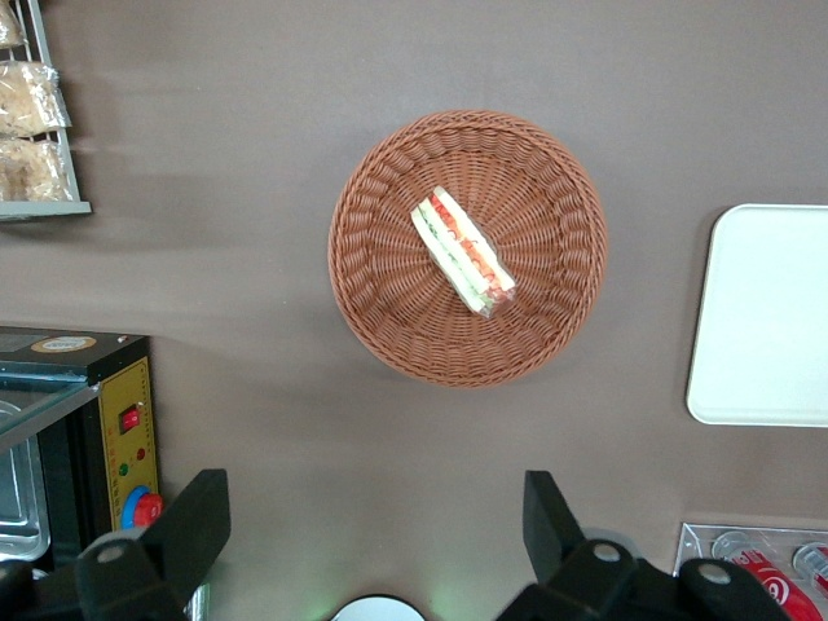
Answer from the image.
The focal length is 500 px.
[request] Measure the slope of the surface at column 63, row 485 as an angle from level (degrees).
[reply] 12°.
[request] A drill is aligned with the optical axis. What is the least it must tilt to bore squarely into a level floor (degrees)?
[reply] 13°.
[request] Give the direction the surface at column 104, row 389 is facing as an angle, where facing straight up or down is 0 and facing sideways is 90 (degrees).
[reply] 88°.
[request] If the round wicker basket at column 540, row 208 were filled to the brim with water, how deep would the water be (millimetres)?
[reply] 45 mm.
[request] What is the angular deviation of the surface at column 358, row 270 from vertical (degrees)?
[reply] 33°.
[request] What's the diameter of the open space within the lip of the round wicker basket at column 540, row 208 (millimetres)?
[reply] 275 mm.
